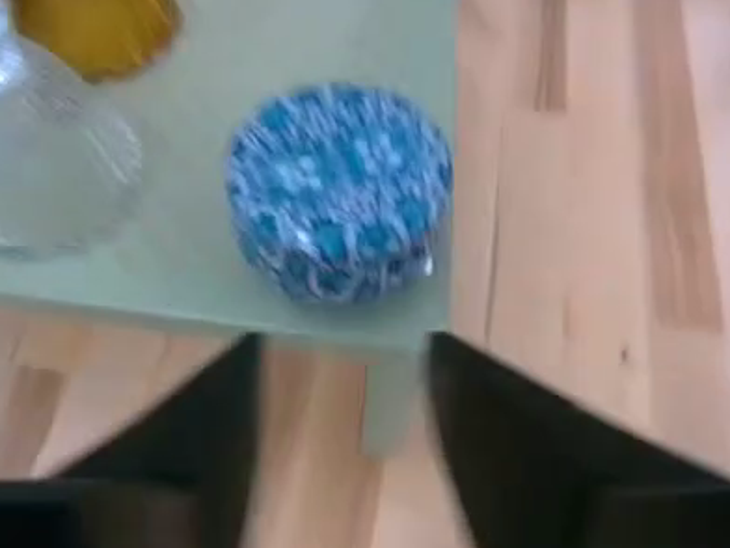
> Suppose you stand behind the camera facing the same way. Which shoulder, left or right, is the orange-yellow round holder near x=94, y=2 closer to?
left
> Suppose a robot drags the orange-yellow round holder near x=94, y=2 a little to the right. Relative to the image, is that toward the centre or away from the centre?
toward the centre
